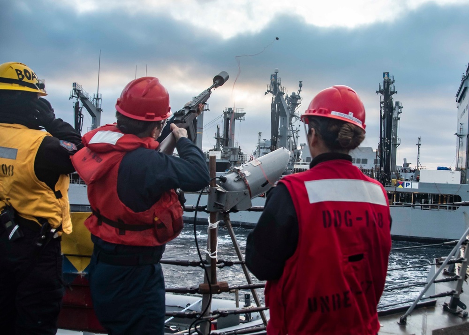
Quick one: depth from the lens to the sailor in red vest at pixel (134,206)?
The sailor in red vest at pixel (134,206) sits about 192.3 cm away.
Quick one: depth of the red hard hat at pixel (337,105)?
The red hard hat at pixel (337,105) sits about 176.9 cm away.
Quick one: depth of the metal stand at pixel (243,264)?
The metal stand at pixel (243,264) sits about 257.1 cm away.
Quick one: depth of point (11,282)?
Point (11,282) sits about 212.2 cm away.
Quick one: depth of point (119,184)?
Point (119,184) sits about 192.0 cm away.
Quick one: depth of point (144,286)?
Point (144,286) sits about 195.6 cm away.
